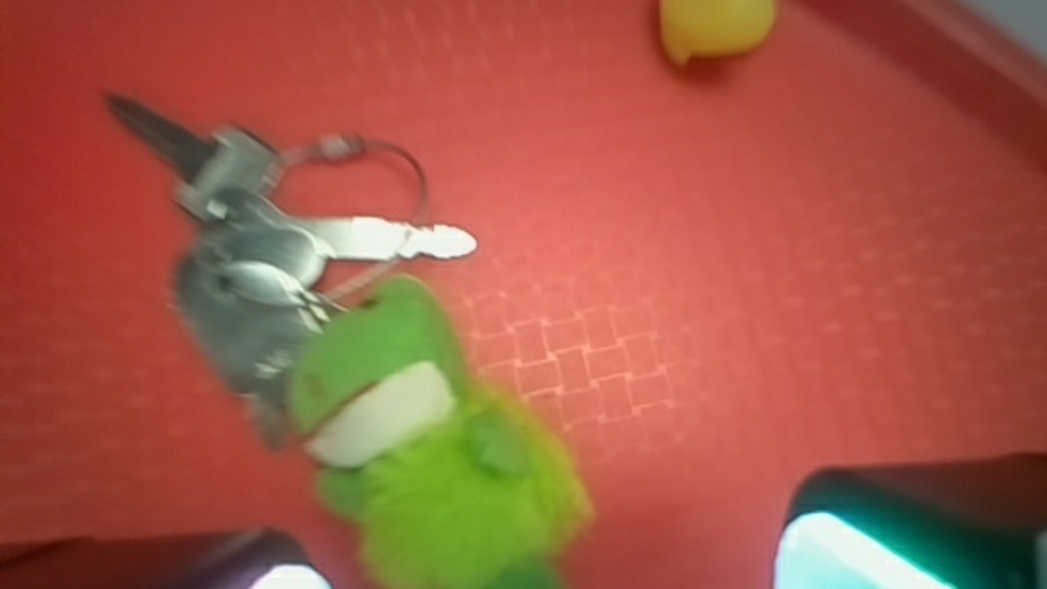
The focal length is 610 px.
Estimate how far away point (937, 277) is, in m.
0.153
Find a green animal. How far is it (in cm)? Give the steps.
Position in the image: (466, 497)
Edges: (366, 570), (538, 422)
Size in pixels = sqrt((538 - 366)^2 + (570 - 422)^2) = 227 px
Actual size: about 4.1 cm
Distance = focal length * actual size / size in pixels = 610 * 4.1 / 227 = 11.0 cm
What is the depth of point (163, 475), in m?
0.129
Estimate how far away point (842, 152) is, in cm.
15.6
